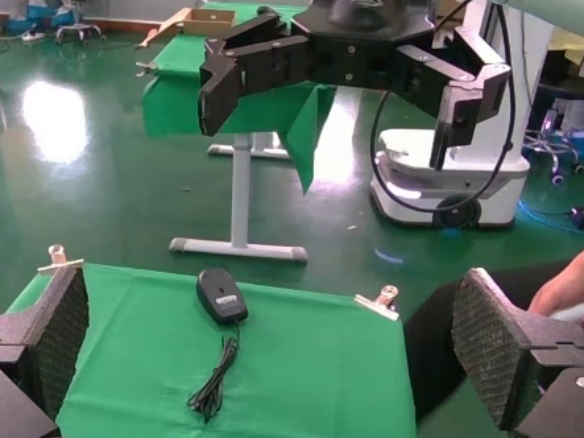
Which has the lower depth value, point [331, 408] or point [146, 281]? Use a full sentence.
Measured from the camera, the closer of point [331, 408] and point [146, 281] is point [331, 408].
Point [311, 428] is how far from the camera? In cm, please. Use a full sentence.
From where the picture was taken, point [311, 428] is about 67.9 cm away.
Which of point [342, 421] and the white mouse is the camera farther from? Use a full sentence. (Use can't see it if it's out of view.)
can't see it
